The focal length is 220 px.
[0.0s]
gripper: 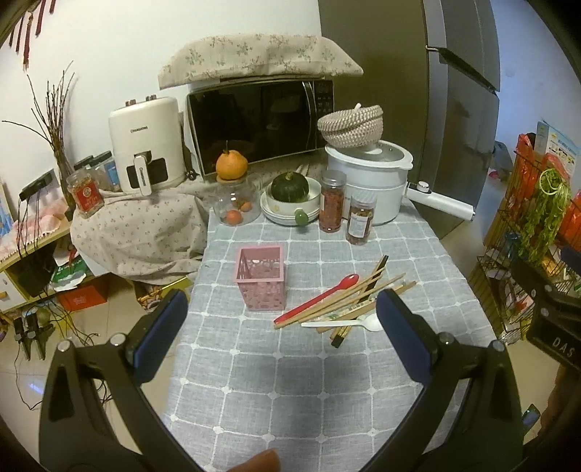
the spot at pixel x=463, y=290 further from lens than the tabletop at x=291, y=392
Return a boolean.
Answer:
true
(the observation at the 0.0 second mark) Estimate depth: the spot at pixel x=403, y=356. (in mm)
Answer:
72 mm
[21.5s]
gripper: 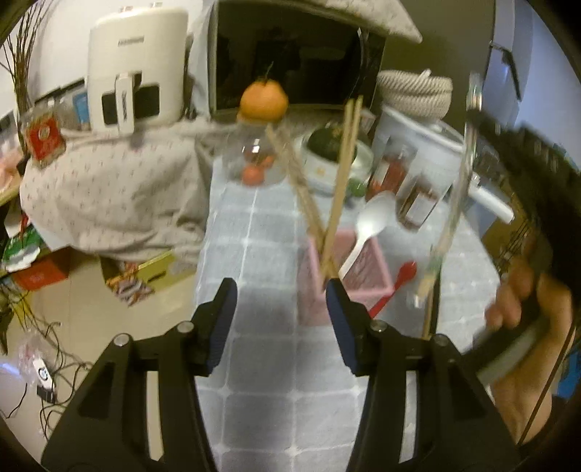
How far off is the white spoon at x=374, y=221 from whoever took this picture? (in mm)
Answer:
213 mm
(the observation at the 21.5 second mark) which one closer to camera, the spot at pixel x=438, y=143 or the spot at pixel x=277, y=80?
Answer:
the spot at pixel x=438, y=143
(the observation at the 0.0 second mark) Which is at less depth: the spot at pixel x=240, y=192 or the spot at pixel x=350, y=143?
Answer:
the spot at pixel x=350, y=143
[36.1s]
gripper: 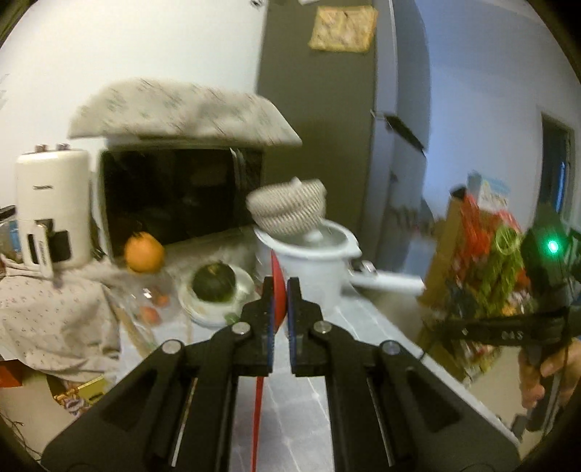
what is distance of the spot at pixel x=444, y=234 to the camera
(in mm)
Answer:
897 mm
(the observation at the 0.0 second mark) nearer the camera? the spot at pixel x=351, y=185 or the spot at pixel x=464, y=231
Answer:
the spot at pixel x=351, y=185
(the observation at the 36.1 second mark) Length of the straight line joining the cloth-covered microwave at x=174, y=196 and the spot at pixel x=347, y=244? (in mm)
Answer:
397 mm
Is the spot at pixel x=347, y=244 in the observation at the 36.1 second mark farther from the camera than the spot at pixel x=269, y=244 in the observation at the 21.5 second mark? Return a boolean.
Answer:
true
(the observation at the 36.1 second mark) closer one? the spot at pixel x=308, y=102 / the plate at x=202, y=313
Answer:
the plate at x=202, y=313
